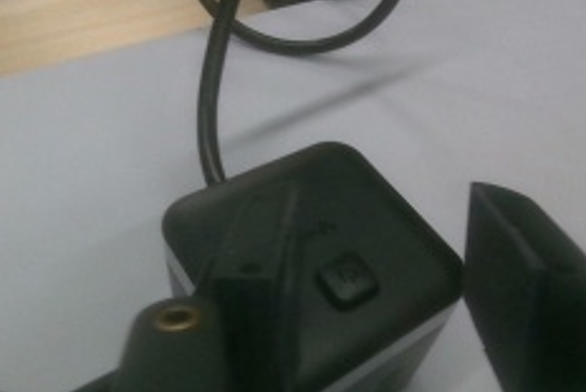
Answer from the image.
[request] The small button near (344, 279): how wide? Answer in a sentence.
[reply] From the image, the width of the small button near (344, 279) is estimated at 0.012 m.
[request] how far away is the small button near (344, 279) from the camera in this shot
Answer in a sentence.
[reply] The distance from the camera to the small button near (344, 279) is 0.125 m.
